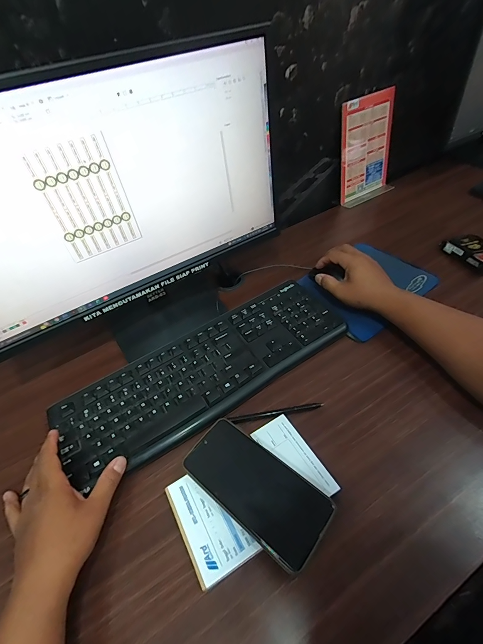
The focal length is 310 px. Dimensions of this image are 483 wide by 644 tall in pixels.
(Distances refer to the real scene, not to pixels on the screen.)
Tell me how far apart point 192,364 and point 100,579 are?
25.7 centimetres

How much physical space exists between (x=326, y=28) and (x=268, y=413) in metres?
0.651

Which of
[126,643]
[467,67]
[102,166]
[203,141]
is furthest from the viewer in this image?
[467,67]

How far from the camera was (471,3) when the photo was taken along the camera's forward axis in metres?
0.595

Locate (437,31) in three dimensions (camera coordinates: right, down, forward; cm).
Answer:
(41.3, -61.3, 65.9)

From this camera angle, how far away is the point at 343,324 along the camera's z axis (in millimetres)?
487

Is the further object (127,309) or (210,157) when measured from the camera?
(127,309)

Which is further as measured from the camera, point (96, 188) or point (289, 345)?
point (289, 345)

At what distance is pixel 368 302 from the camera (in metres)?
0.479

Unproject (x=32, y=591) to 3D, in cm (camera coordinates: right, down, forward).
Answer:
(-17.8, 22.9, 26.6)

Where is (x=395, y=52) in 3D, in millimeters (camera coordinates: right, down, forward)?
(323, -566, 656)

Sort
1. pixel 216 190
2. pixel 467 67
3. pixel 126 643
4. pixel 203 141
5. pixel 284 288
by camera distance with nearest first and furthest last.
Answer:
pixel 126 643
pixel 203 141
pixel 216 190
pixel 284 288
pixel 467 67

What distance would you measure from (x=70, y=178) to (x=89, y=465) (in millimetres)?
344

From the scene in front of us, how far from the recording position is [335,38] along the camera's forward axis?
0.561m

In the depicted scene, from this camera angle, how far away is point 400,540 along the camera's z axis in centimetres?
30.7

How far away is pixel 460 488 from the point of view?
0.332 meters

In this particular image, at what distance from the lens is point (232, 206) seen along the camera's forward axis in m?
0.504

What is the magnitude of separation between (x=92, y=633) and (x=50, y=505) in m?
0.120

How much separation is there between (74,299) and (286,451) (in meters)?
0.357

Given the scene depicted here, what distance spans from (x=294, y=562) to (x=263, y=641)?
0.063m

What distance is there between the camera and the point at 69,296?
443mm

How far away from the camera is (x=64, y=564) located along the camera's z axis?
28.6 centimetres

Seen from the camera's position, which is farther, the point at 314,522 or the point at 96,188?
the point at 96,188
